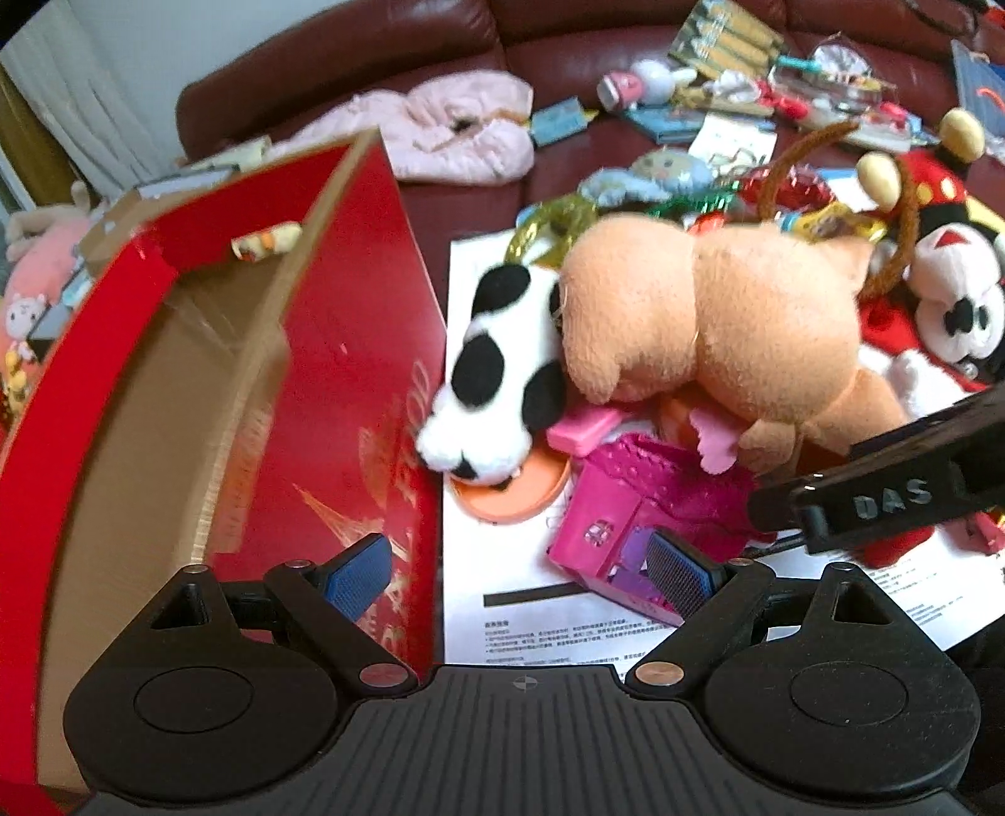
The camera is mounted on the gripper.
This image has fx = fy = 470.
Question: If the arm on the image's right takes whichever of the two is further right, which does it take, the panda seen at (504, 389) or the tan plush seen at (745, 312)?
Answer: the tan plush

Question: In this frame rotated by 180 degrees, is the tan plush seen at (745, 312) to the right or left of the panda seen at (504, 389)?
Answer: left

